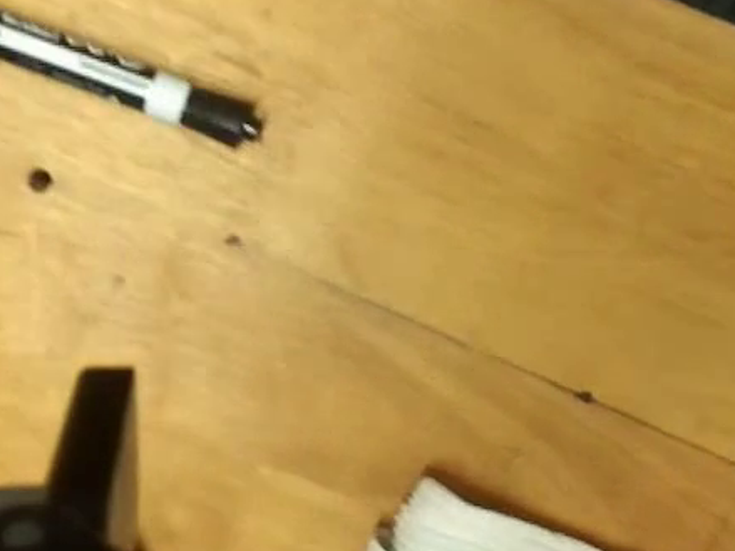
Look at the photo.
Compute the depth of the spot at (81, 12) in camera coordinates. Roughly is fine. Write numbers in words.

forty-five centimetres

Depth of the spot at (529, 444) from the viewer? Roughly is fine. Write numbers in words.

forty-eight centimetres

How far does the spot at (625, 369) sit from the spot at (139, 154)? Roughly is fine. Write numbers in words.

twenty centimetres

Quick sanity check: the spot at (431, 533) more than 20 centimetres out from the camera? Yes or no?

yes

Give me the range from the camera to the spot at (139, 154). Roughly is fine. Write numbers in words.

forty-six centimetres

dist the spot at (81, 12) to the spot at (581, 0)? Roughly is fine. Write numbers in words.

eighteen centimetres

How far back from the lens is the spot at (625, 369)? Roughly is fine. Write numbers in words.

forty-seven centimetres

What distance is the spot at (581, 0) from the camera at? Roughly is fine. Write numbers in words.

forty-four centimetres

